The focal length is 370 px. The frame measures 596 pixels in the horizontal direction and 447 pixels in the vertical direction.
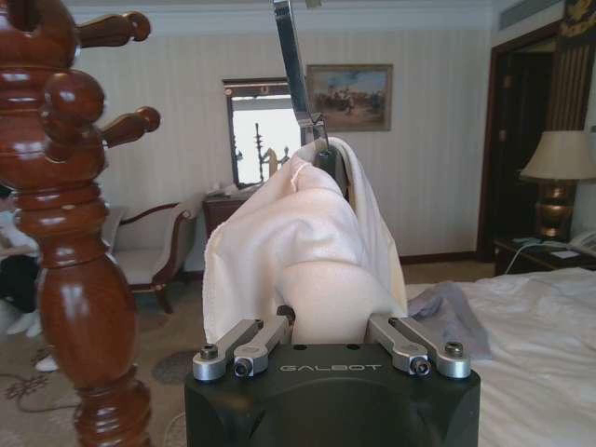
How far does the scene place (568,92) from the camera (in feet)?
8.377

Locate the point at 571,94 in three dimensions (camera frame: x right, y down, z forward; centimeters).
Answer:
(189.2, -94.2, 253.8)

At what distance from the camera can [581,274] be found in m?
1.775

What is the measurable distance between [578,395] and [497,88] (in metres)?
3.155

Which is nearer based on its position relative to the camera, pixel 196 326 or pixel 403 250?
pixel 196 326

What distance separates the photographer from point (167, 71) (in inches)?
126.59

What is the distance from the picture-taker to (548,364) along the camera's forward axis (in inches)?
46.32

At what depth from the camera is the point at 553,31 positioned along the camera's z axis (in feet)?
8.767

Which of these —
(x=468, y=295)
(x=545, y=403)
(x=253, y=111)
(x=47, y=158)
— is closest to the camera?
(x=47, y=158)

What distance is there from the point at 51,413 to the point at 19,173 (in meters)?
2.212

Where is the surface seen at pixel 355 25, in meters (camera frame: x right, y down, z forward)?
(0.496, -1.832, 3.275)

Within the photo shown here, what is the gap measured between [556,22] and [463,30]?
2.865 feet

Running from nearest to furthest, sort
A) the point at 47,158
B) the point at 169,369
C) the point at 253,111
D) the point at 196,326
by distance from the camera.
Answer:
the point at 47,158 → the point at 169,369 → the point at 196,326 → the point at 253,111

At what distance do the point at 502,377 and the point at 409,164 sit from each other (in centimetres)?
277.0

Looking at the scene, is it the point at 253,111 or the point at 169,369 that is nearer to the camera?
the point at 169,369

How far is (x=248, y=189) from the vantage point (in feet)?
10.576

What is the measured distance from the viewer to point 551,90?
269.3 centimetres

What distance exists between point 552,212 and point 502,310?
1.284 m

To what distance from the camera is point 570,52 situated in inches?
99.19

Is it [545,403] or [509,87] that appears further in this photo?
[509,87]

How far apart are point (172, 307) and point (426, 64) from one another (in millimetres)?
3164

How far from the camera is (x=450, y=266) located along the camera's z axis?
3728 mm

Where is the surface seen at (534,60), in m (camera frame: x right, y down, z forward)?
(2.065, -1.496, 3.210)
